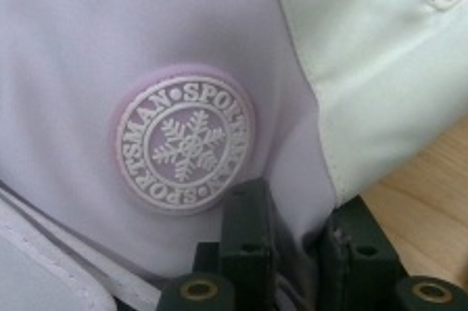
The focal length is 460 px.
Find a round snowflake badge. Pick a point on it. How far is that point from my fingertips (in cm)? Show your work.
Where the fingertips would meet: pixel (279, 226), depth ≈ 11.2 cm
Round snowflake badge: pixel (184, 134), depth ≈ 8.2 cm
Forward = object depth - fingertip depth = 8.2 - 11.2 = -3.0 cm
Right of the fingertips ≈ -1.9 cm
Down from the fingertips ≈ -1.8 cm
Distance = √(forward² + right² + down²) = √((-3.0)² + (-1.9)² + (-1.8)²) = 4.0 cm
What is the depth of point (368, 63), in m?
0.084
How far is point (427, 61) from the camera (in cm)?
8.2
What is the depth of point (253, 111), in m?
0.086
